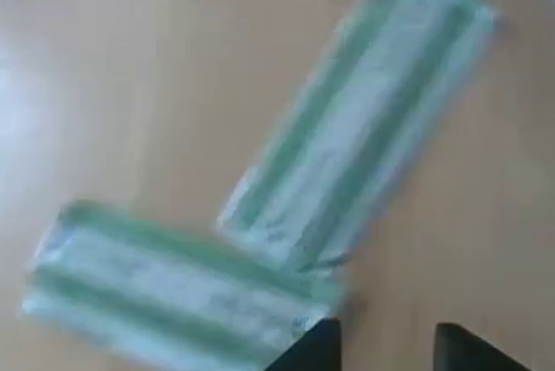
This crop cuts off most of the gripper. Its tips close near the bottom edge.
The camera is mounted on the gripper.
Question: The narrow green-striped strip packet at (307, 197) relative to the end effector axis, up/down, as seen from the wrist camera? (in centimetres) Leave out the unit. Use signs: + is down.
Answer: -2.2

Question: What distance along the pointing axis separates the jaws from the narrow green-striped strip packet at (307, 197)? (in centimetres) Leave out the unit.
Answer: 4.2

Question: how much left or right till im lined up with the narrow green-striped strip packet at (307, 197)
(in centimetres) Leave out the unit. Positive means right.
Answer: -2.1

